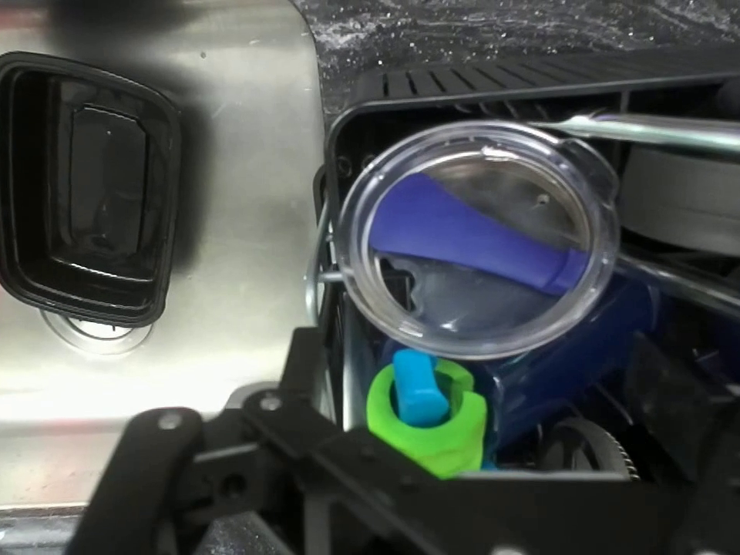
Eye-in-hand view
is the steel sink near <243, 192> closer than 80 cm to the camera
Yes
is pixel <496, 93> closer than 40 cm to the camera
Yes
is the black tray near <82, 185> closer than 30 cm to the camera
No
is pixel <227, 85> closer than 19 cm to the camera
No
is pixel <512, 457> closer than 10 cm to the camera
No
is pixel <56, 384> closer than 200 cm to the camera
Yes
